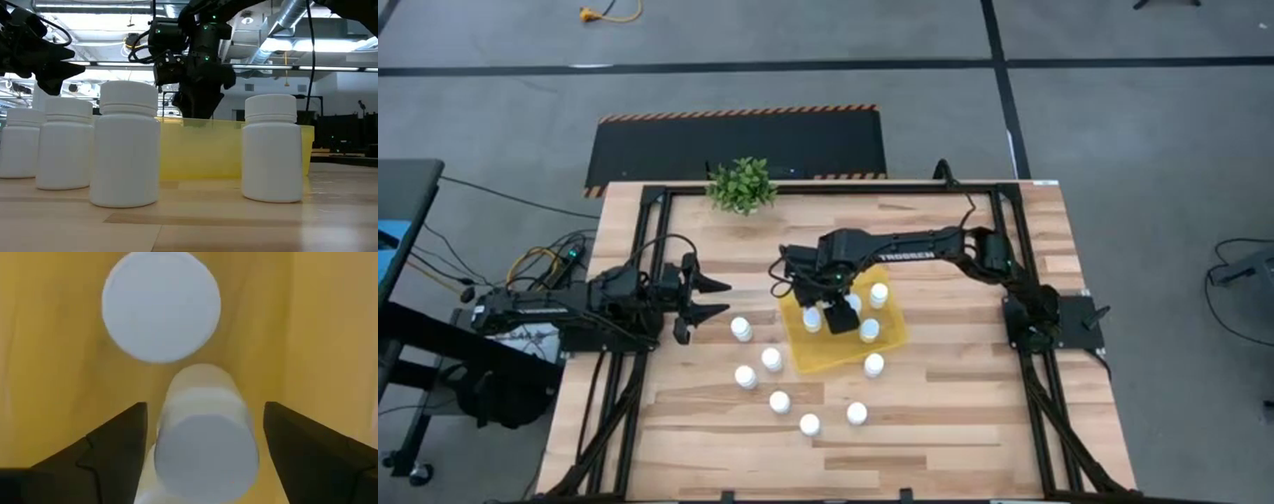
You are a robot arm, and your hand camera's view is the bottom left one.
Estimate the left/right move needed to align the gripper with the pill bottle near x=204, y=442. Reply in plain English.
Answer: Laterally, the pill bottle near x=204, y=442 lies away from the gripper tips by 0.3 cm left.
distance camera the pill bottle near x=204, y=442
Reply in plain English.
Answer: The z-distance from the camera to the pill bottle near x=204, y=442 is 9.2 cm.
